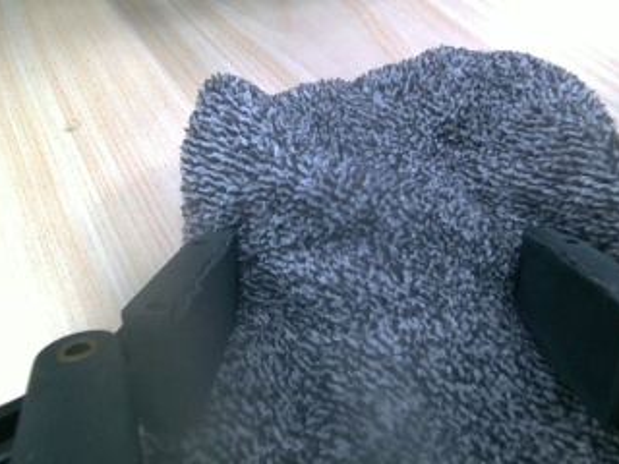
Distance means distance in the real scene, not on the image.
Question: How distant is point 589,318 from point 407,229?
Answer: 3.7 cm

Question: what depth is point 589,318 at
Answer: 6.7 cm

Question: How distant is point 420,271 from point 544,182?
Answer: 3.3 cm

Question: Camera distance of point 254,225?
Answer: 9.2 cm

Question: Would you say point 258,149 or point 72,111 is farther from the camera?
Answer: point 72,111

